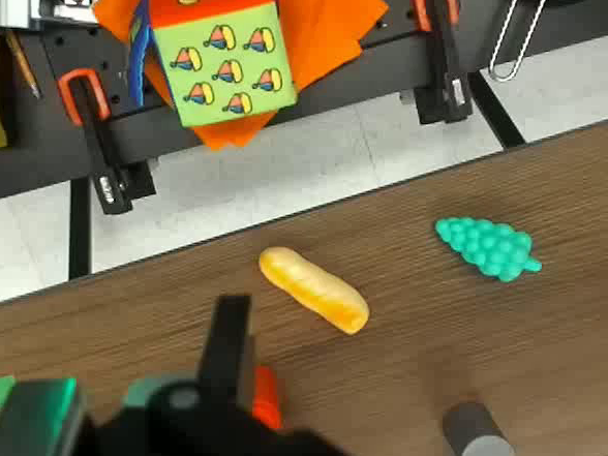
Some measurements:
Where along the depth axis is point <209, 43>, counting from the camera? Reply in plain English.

Point <209, 43> sits 525 mm from the camera.

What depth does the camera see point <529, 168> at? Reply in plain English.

The distance from the camera to point <529, 168> is 602 mm.

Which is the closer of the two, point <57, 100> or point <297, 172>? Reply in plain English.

When point <57, 100> and point <297, 172> are compared by distance to the camera, the closer is point <57, 100>.

